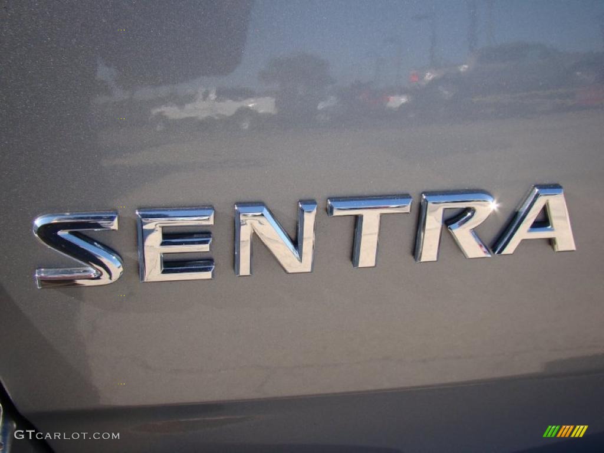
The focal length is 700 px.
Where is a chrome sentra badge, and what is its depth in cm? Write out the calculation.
Pixel: (305, 235)
Opposite edges: (48, 246), (567, 217)
Apparent size = sqrt((567 - 48)^2 + (246 - 217)^2) = 520 px
Real size: about 19.8 cm
Depth = focal length * real size / apparent size = 700 * 19.8 / 520 = 26.7 cm
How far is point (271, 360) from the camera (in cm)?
28.8
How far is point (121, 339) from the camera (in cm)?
27.6
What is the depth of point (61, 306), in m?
0.267
